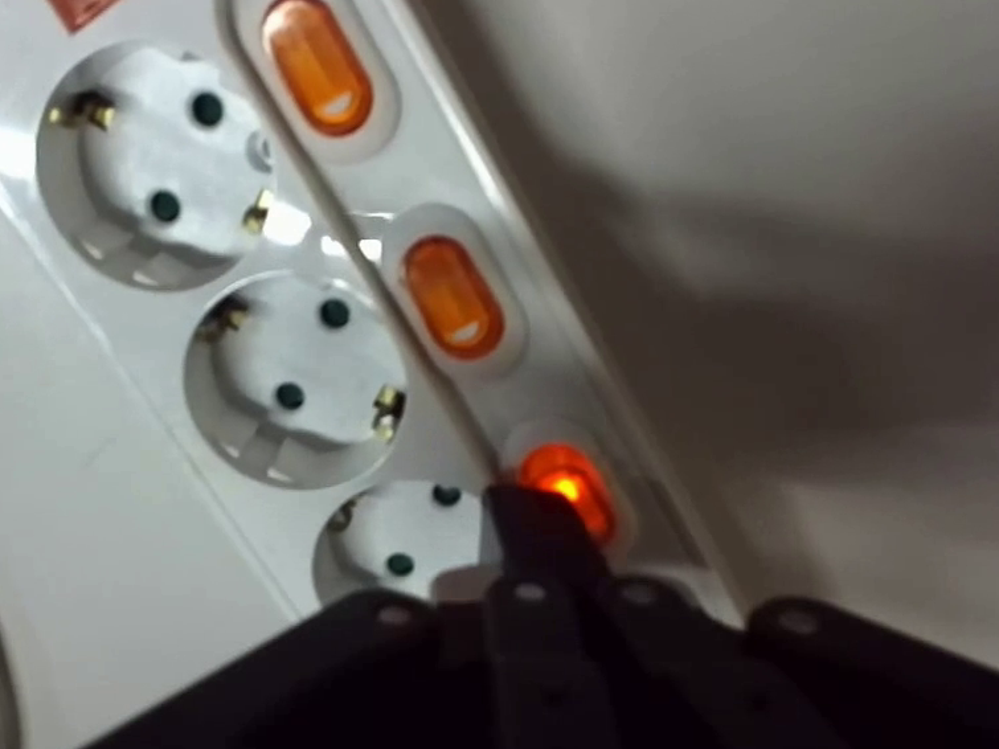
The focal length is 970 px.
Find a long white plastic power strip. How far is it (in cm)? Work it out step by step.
Pixel: (225, 225)
Edge pixels: (136, 390), (490, 155)
Apparent span = sqrt((490 - 136)^2 + (390 - 155)^2) = 425 px
Actual span: about 7.8 cm
Depth = focal length * actual span / apparent span = 970 * 7.8 / 425 = 17.8 cm
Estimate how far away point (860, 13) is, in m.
0.168
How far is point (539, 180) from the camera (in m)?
0.186
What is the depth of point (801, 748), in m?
0.091
